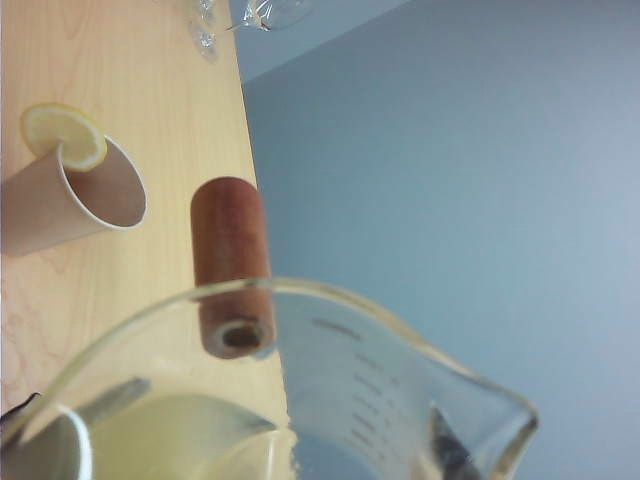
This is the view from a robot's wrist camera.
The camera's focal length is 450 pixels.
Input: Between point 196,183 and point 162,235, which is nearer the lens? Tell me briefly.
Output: Point 162,235 is closer.
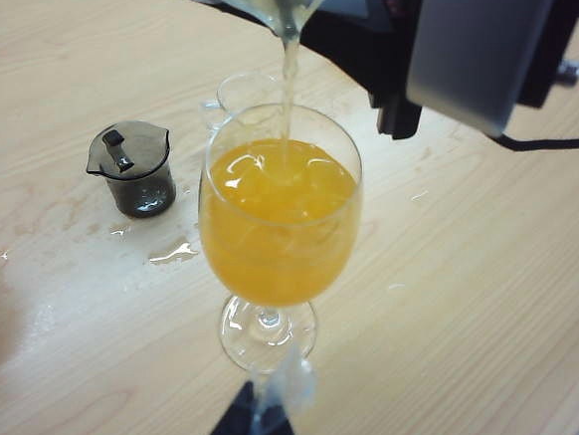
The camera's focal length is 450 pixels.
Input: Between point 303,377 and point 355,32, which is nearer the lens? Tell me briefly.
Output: Point 355,32 is closer.
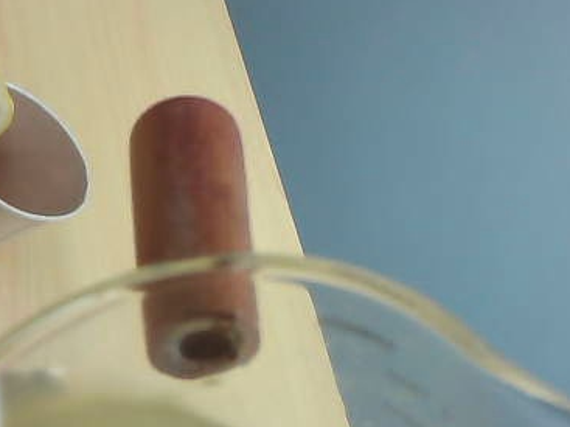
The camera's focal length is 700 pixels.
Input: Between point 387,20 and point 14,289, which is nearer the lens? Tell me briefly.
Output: Point 14,289 is closer.
